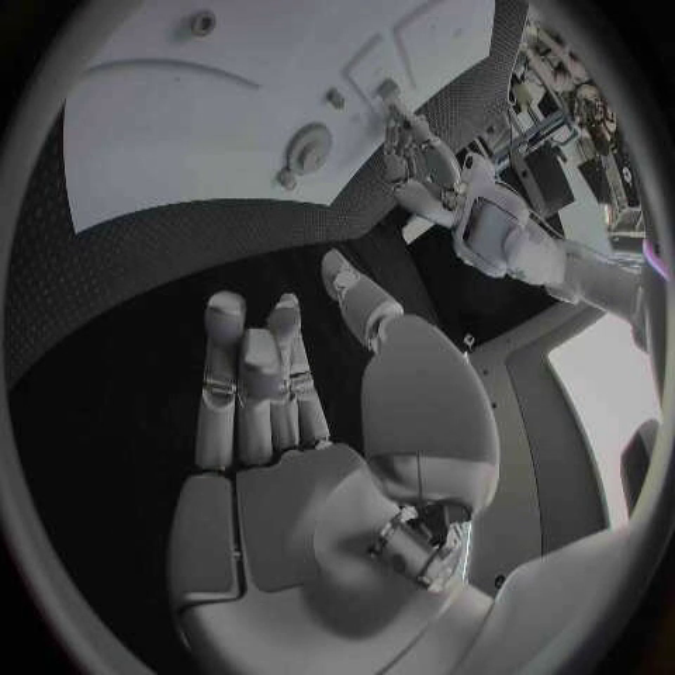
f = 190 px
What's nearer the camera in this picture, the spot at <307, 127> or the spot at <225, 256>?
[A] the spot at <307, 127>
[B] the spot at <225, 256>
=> A
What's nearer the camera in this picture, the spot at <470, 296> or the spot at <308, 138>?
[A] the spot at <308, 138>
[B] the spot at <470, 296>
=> A
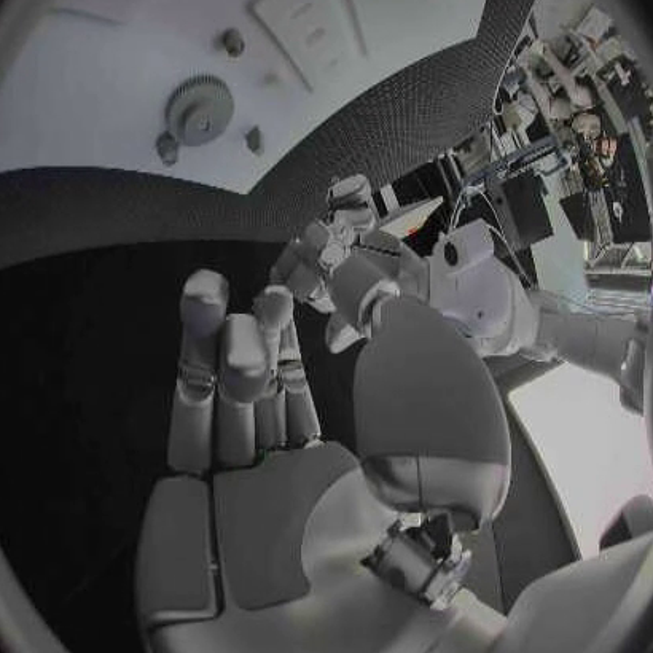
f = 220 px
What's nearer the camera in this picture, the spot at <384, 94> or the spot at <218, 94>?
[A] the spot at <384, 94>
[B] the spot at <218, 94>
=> B
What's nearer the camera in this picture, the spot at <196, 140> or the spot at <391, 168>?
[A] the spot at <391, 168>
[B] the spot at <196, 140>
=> B
